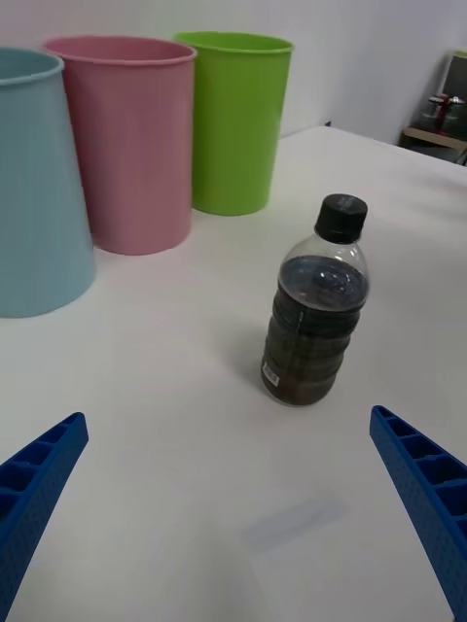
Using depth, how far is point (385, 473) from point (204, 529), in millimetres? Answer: 147 millimetres
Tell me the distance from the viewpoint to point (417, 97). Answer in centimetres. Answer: 136.4 centimetres
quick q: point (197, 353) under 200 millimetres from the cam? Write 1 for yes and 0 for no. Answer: 0
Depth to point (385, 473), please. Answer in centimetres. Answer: 30.1 centimetres
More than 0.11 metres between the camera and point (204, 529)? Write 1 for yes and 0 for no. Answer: 1
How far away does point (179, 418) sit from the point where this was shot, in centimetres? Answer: 33.1 centimetres
